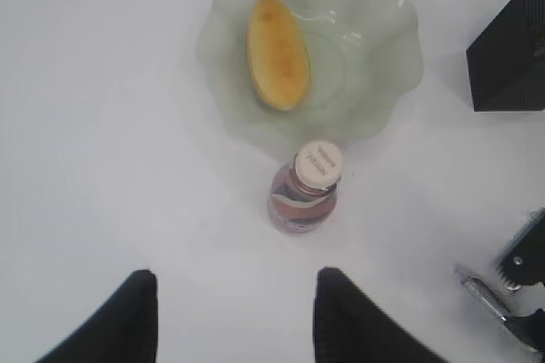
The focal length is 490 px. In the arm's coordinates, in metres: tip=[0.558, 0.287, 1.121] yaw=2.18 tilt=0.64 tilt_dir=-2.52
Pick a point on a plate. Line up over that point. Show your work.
Plate: pixel (385, 73)
Where the gripper would land: (233, 309)
Gap right in the image ≈ 0.153 m
Gap up in the image ≈ 0.231 m
Image right, in the arm's axes = (cos(yaw), sin(yaw)) = (cos(2.18), sin(2.18)) = (-0.572, 0.820)
Image up, in the arm's axes = (-sin(yaw), cos(yaw)) = (-0.820, -0.572)
Move = gap right × image right + gap up × image up = 0.153 × (-0.572, 0.820) + 0.231 × (-0.820, -0.572) = (-0.277, -0.007) m
Goal = tip + move = (0.558, 0.287) + (-0.277, -0.007) = (0.281, 0.280) m
Length of the move = √((-0.277)² + (-0.007)²) = 0.277 m
Lined up before the move (within 0.02 m)? 0.277 ≥ 0.02, so no
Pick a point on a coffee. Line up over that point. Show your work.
Coffee: pixel (306, 189)
Where the gripper would land: (233, 309)
Gap right in the image ≈ 0.052 m
Gap up in the image ≈ 0.083 m
Image right, in the arm's axes = (cos(yaw), sin(yaw)) = (cos(2.18), sin(2.18)) = (-0.572, 0.820)
Image up, in the arm's axes = (-sin(yaw), cos(yaw)) = (-0.820, -0.572)
Move = gap right × image right + gap up × image up = 0.052 × (-0.572, 0.820) + 0.083 × (-0.820, -0.572) = (-0.098, -0.005) m
Goal = tip + move = (0.558, 0.287) + (-0.098, -0.005) = (0.460, 0.282) m
Length of the move = √((-0.098)² + (-0.005)²) = 0.098 m
Lined up before the move (within 0.02 m)? 0.098 ≥ 0.02, so no
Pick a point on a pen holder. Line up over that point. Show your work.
Pen holder: pixel (510, 52)
Where the gripper would land: (233, 309)
Gap right in the image ≈ 0.248 m
Gap up in the image ≈ 0.224 m
Image right, in the arm's axes = (cos(yaw), sin(yaw)) = (cos(2.18), sin(2.18)) = (-0.572, 0.820)
Image up, in the arm's axes = (-sin(yaw), cos(yaw)) = (-0.820, -0.572)
Move = gap right × image right + gap up × image up = 0.248 × (-0.572, 0.820) + 0.224 × (-0.820, -0.572) = (-0.326, 0.075) m
Goal = tip + move = (0.558, 0.287) + (-0.326, 0.075) = (0.232, 0.362) m
Length of the move = √((-0.326)² + 0.075²) = 0.335 m
Lined up before the move (within 0.02 m)? 0.335 ≥ 0.02, so no
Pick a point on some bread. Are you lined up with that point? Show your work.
Bread: pixel (275, 50)
Where the gripper would land: (233, 309)
Gap right in the image ≈ 0.039 m
Gap up in the image ≈ 0.238 m
Image right, in the arm's axes = (cos(yaw), sin(yaw)) = (cos(2.18), sin(2.18)) = (-0.572, 0.820)
Image up, in the arm's axes = (-sin(yaw), cos(yaw)) = (-0.820, -0.572)
Move = gap right × image right + gap up × image up = 0.039 × (-0.572, 0.820) + 0.238 × (-0.820, -0.572) = (-0.217, -0.104) m
Goal = tip + move = (0.558, 0.287) + (-0.217, -0.104) = (0.341, 0.183) m
Length of the move = √((-0.217)² + (-0.104)²) = 0.241 m
Lined up (within 0.02 m)? 0.241 ≥ 0.02, so no
